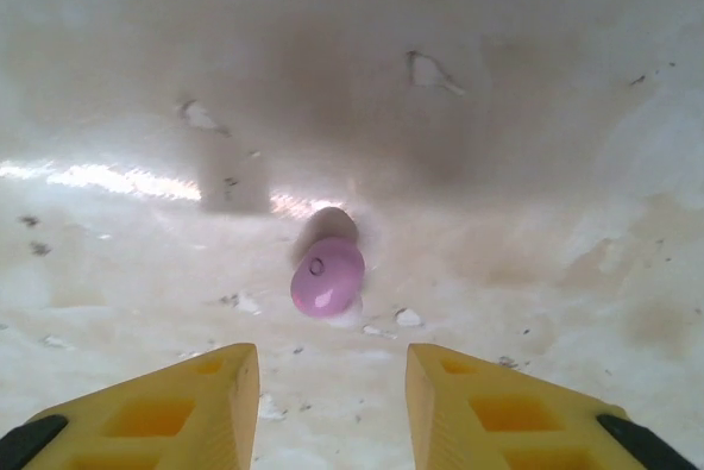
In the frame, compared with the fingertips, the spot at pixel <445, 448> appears lower.
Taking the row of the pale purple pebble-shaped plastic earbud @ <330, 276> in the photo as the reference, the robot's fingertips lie below it.
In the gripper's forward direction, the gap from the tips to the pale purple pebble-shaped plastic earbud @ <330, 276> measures 2 cm.
